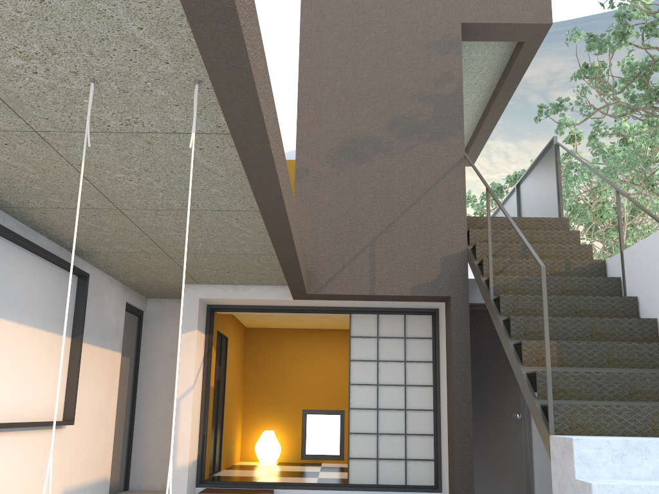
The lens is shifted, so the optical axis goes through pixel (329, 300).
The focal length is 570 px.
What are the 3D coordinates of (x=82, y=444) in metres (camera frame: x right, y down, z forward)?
(-2.21, 1.28, 5.08)

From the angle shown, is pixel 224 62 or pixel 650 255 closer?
pixel 224 62

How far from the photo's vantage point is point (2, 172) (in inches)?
125

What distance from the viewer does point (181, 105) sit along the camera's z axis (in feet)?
8.02

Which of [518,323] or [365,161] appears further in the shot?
[365,161]

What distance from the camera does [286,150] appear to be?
963 centimetres

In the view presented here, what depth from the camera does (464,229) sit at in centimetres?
571

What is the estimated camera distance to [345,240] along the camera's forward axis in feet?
18.7

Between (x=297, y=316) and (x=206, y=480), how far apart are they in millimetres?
2568

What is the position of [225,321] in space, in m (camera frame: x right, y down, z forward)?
(-1.34, 0.27, 7.33)

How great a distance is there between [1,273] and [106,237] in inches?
31.5

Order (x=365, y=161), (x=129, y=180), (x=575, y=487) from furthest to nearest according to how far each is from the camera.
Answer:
(x=365, y=161), (x=129, y=180), (x=575, y=487)

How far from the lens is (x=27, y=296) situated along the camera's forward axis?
412 centimetres

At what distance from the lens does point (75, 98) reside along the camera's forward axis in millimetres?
2406

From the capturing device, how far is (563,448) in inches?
126

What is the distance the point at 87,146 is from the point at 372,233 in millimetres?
3298

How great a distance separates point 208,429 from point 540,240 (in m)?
4.13

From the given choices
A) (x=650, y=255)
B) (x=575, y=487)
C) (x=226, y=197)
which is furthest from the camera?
(x=650, y=255)

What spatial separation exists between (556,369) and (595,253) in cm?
890

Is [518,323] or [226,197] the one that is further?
[518,323]

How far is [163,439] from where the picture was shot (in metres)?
6.45

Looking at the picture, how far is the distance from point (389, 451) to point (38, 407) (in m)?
3.43

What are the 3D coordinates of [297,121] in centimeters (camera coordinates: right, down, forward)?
(-33, -187, 595)
